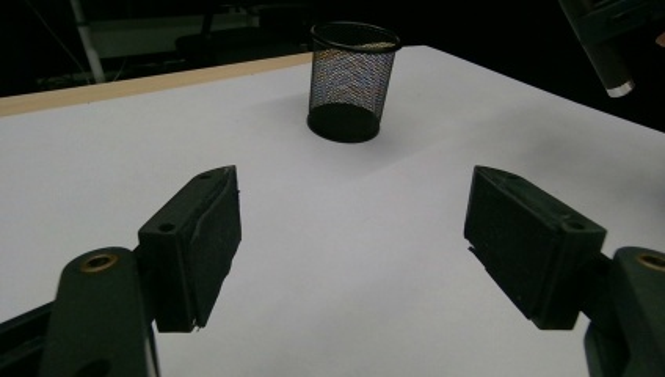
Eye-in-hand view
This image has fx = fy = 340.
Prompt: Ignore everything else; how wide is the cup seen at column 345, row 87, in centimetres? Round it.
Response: 8 cm

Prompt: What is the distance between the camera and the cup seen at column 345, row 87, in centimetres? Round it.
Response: 32 cm

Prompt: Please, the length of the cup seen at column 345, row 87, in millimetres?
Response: 127 mm

